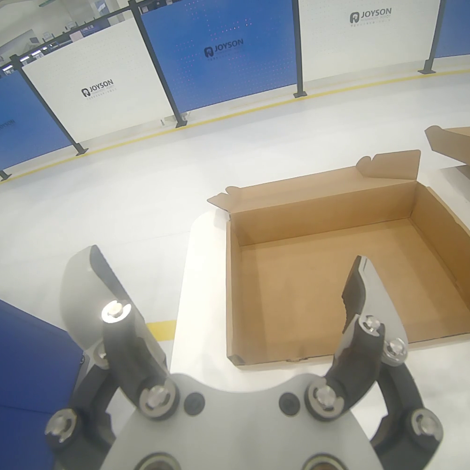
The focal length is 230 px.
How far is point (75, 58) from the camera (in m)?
2.167
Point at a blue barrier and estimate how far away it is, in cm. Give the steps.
Location: (218, 50)
Opposite edges: (159, 62), (293, 28)
Apparent size = sqrt((293 - 159)^2 + (62 - 28)^2) = 138 px
True size: about 143.9 cm
Depth = focal length * true size / apparent size = 230 * 143.9 / 138 = 239.8 cm
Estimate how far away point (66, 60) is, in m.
2.177
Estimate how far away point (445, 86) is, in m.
2.154
